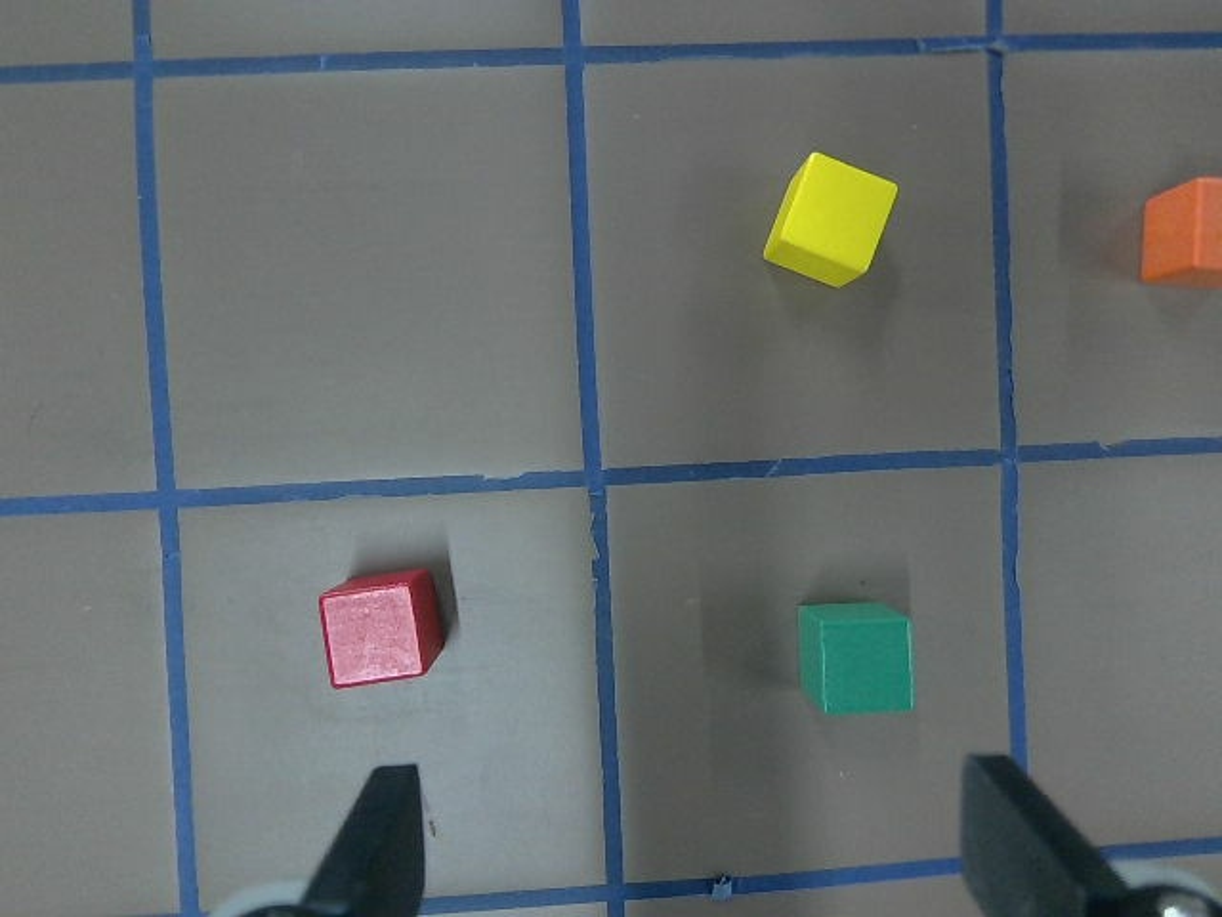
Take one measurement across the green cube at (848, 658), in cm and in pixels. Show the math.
Actual span ~ 5.9 cm
Edge pixels: (800, 660), (911, 656)
Span in the image = sqrt((911 - 800)**2 + (660 - 656)**2) = 111 px
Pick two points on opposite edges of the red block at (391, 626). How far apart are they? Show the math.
Actual span ~ 6.4 cm
Edge pixels: (325, 636), (440, 619)
Span in the image = sqrt((440 - 325)**2 + (636 - 619)**2) = 116 px
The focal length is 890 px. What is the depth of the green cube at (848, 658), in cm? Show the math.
Depth = focal length * actual span / span in the image = 890 * 5.9 / 111 = 47.3 cm
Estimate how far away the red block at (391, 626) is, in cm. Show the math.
Depth = focal length * actual span / span in the image = 890 * 6.4 / 116 = 49.1 cm
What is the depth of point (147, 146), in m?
0.49
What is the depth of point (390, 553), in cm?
50.1
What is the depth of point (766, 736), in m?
0.51
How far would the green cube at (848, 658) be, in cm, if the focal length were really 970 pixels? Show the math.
Depth = focal length * actual span / span in the image = 970 * 5.9 / 111 = 51.6 cm
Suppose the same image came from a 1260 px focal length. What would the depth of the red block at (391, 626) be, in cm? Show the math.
Depth = focal length * actual span / span in the image = 1260 * 6.4 / 116 = 69.5 cm
